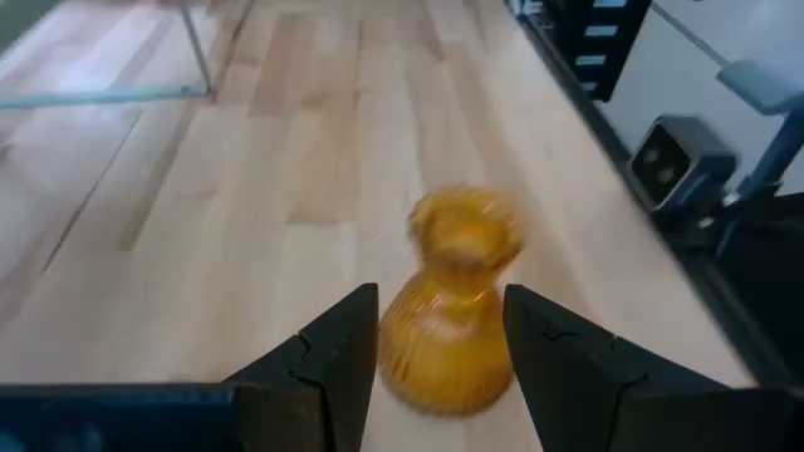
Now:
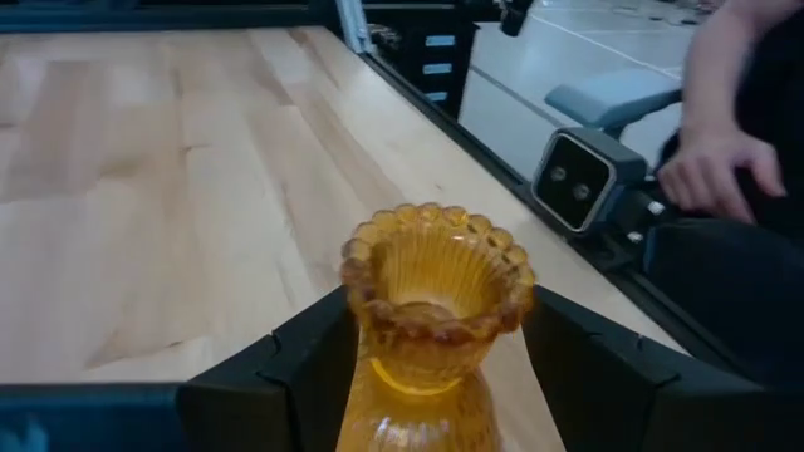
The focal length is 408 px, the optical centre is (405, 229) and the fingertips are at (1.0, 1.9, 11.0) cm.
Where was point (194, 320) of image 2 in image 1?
[347, 210]
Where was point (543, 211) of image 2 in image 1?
[634, 187]
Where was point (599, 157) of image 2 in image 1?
[683, 148]
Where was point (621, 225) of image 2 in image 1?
[696, 211]
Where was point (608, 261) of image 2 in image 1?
[681, 241]
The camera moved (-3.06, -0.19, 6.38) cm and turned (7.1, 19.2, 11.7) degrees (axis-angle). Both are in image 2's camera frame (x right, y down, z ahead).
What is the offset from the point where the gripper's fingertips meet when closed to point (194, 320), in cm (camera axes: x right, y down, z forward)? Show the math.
Match in image 1: (347, 210)
Lens distortion: small, but there's too little parallax to triangulate reliably
Estimated depth ≈ 16.5 cm
Right of the camera = (x - centre x) · depth / focal length = (194 - 405) · 16.5 / 408 = -8.5 cm
Down from the camera = (y - centre y) · depth / focal length = (320 - 229) · 16.5 / 408 = 3.7 cm
From the fingertips = (right, down, depth) - fingertips = (-8.5, 3.7, 16.5) - (1.0, 1.9, 11.0) = (-9.5, 1.8, 5.5) cm
Between the fingers? no
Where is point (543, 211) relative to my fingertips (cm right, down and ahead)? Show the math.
Match in image 1: (634, 187)
Lens distortion: small
With the camera's turn undone = (634, 187) rotated by (-7.1, -19.2, -11.7) degrees = (471, 213)
Shift in x = 471 - 543 = -72 px
Pixels from centre = 471 - 405 = 66 px
Depth = (focal length · move right - pixels from centre · move ahead) / shift = (408 · (-3.06) - 66 · 6.38) / (-72) = (-1248.48 - 421.08) / (-72) = -1669.56 / (-72) = 23.2 cm
Right of the camera = (x - centre x) · depth / focal length = (543 - 405) · 23.2 / 408 = 7.8 cm
Down from the camera = (y - centre y) · depth / focal length = (211 - 229) · 23.2 / 408 = -1.0 cm
From the fingertips = (right, down, depth) - fingertips = (7.8, -1.0, 23.2) - (1.0, 1.9, 11.0) = (6.8, -2.9, 12.2) cm
Between the fingers? no
